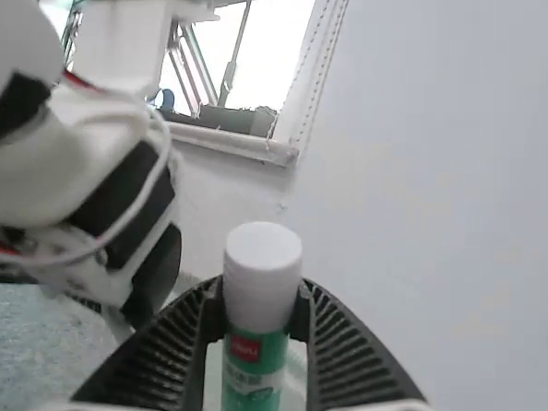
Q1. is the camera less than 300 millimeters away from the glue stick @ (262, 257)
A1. yep

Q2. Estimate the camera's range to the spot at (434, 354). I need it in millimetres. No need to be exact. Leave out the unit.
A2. 446

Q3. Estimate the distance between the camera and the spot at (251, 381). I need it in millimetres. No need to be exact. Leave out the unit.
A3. 126

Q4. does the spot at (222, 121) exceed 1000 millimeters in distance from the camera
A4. nope

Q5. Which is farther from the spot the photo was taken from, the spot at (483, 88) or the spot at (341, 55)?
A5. spot at (341, 55)

